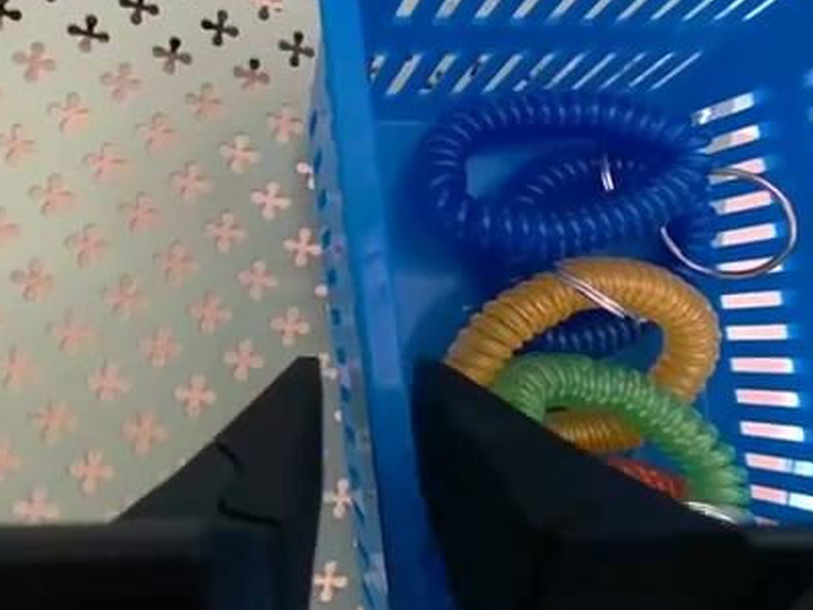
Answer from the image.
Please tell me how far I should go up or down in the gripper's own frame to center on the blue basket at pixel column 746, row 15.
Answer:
5.9 cm up.
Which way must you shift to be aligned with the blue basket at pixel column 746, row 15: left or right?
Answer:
Right.
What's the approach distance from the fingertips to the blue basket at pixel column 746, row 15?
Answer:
5.2 cm.
